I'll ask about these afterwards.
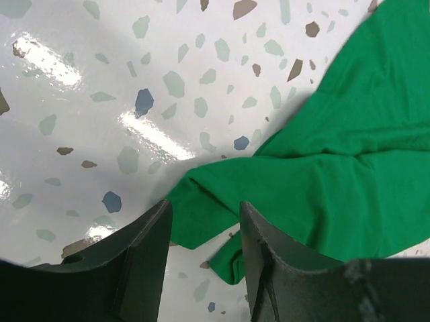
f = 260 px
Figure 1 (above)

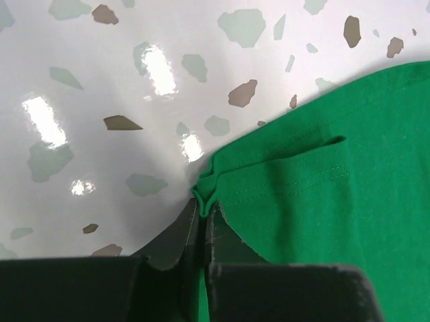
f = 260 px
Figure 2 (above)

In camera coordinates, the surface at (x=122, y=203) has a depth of 138 mm.
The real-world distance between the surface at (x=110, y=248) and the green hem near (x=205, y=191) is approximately 59 mm.
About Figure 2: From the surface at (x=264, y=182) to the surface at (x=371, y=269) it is 123 mm.
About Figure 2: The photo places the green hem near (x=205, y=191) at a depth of 147 mm.
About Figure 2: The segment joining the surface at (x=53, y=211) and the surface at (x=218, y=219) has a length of 84 mm.
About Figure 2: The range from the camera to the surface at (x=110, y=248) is 140 mm.
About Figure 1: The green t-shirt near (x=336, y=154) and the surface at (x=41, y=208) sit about 245 mm from each other.
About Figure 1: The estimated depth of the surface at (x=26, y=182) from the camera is 158 mm.
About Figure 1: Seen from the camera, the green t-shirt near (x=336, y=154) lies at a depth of 252 mm.
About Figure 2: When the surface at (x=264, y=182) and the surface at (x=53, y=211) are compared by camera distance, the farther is the surface at (x=264, y=182).
